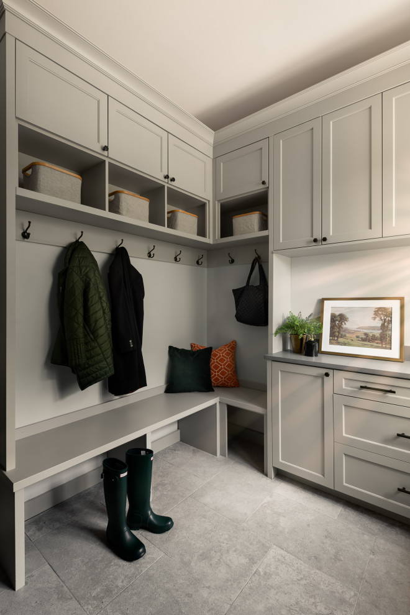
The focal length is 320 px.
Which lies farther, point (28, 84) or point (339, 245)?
point (339, 245)

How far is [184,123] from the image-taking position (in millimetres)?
2389

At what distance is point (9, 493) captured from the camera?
1.42m

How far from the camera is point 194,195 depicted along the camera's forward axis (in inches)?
99.7

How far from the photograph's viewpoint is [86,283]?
6.20 feet

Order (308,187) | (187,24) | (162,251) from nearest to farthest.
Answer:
1. (187,24)
2. (308,187)
3. (162,251)

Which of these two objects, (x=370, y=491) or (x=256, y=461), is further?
(x=256, y=461)

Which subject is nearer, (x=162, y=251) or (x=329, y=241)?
(x=329, y=241)

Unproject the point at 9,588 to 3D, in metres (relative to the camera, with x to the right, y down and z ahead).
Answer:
(-0.87, 1.25, 1.41)

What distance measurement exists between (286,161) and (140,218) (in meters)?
1.10

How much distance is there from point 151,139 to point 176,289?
1194 millimetres

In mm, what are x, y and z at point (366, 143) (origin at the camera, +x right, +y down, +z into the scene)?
(965, -983, 1899)

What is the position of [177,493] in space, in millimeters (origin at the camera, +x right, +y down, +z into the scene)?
(-182, 1224, 2088)

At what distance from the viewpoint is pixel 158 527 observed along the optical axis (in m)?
1.74

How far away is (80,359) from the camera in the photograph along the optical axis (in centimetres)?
177

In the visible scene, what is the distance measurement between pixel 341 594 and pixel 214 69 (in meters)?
2.88

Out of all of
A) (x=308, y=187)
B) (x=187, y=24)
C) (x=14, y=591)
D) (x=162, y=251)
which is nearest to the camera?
(x=14, y=591)

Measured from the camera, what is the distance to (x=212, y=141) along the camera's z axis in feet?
8.68

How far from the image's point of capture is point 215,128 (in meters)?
2.76

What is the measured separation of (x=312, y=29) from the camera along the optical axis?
68.7 inches

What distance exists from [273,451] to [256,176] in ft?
6.64

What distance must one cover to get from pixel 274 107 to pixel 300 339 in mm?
1652

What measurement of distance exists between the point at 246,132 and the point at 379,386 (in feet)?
6.62
